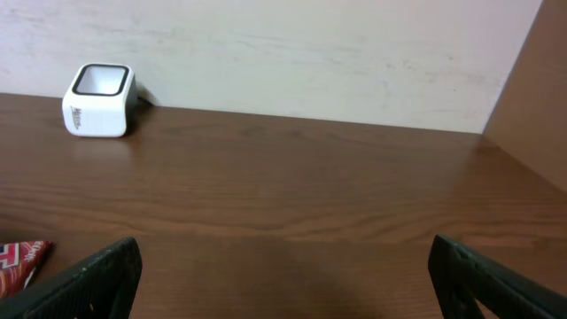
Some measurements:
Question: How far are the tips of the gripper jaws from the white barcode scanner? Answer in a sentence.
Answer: The separation between the fingertips and the white barcode scanner measures 17.5 in.

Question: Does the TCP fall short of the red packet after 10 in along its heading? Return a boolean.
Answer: False

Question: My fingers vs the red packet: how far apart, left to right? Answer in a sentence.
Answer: The side offset from the fingertips to the red packet works out to 8.6 in to the left.

